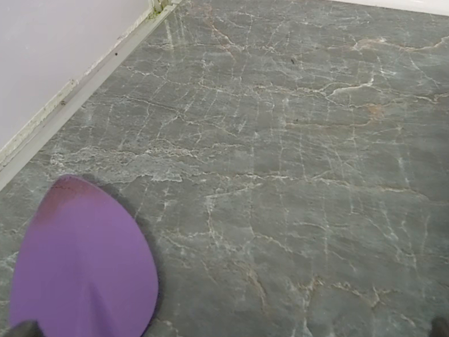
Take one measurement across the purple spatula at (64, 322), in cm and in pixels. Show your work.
Real size ≈ 6.8 cm
Opposite edges: (9, 316), (144, 331)
Size in the image = √((144 - 9)² + (331 - 316)²) = 136 px
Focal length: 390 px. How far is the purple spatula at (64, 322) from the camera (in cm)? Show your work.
Depth = focal length · real size / size in the image = 390 · 6.8 / 136 = 19.5 cm
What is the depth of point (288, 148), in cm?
26.7
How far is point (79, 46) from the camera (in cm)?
38.5
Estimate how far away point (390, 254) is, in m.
0.208
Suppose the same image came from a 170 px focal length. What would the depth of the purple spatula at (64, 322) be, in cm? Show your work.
Depth = focal length · real size / size in the image = 170 · 6.8 / 136 = 8.5 cm
